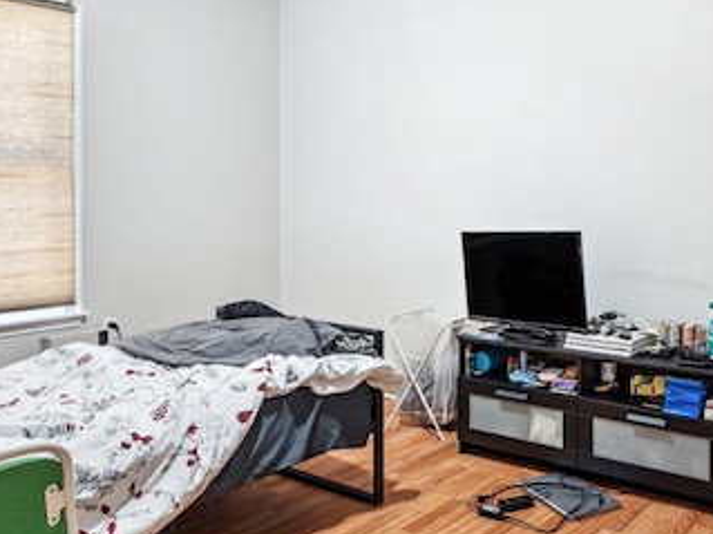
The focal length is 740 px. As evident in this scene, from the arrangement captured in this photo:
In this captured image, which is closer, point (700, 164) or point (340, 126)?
point (700, 164)

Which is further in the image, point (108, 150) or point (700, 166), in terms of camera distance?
point (108, 150)

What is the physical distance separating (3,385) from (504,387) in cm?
210

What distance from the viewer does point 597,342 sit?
3.26 metres

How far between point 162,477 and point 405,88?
281 cm

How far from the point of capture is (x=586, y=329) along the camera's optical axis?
3377 millimetres

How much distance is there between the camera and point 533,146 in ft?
12.8

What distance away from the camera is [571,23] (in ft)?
12.1

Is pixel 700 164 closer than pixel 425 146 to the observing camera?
Yes

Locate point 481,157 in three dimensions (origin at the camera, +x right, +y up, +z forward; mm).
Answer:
(719, 625, 4156)

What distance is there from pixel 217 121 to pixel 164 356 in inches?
87.6

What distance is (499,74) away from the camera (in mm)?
4027

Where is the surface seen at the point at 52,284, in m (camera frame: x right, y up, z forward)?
(-1.58, -0.09, 4.33)

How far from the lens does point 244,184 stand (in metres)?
5.19

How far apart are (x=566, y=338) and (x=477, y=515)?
0.89 meters

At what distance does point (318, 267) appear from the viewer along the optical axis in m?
5.20

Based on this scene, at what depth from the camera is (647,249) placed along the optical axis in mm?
3457

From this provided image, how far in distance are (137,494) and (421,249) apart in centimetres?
245

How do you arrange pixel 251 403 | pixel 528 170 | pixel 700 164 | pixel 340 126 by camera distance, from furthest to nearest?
1. pixel 340 126
2. pixel 528 170
3. pixel 700 164
4. pixel 251 403

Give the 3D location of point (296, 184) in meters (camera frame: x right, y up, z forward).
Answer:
(-0.39, 0.58, 5.30)

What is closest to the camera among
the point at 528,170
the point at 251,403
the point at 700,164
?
the point at 251,403

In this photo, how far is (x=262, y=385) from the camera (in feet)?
9.10

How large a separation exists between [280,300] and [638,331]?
2.84m
